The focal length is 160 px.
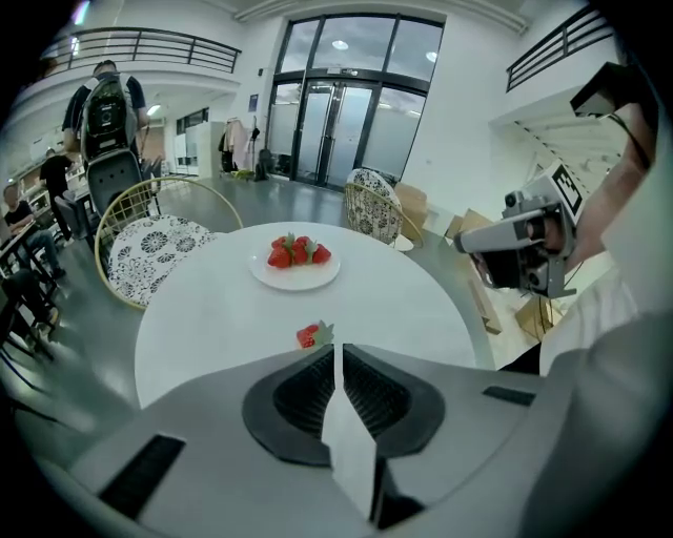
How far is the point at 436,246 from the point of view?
2.407 meters

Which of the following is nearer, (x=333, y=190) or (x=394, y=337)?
(x=394, y=337)

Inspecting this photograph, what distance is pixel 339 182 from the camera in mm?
3437

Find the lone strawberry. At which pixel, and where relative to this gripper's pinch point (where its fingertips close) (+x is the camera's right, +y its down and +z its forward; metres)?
(308, 334), offset (-0.038, 0.012, 0.035)

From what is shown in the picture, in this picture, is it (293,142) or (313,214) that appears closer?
(313,214)

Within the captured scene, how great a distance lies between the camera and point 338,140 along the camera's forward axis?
289.7 cm

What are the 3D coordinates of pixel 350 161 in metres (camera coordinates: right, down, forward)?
(0.236, -2.322, 3.092)

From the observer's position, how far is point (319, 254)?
255 mm

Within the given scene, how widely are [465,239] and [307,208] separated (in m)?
2.696

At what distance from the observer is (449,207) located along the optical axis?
103.34 inches

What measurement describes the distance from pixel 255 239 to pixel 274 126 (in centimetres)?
442.3

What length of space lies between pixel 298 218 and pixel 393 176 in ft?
7.377

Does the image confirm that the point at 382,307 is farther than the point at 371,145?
No

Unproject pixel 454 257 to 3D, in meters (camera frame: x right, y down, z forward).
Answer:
(1.871, -0.152, 2.262)

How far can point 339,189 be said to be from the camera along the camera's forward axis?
353.7cm

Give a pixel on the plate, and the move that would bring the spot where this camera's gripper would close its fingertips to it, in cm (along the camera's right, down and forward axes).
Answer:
(314, 278), offset (-4.4, -3.6, 12.0)

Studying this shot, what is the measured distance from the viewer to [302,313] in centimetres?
18.7

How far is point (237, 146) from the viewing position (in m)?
2.717

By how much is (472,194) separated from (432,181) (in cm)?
83.7
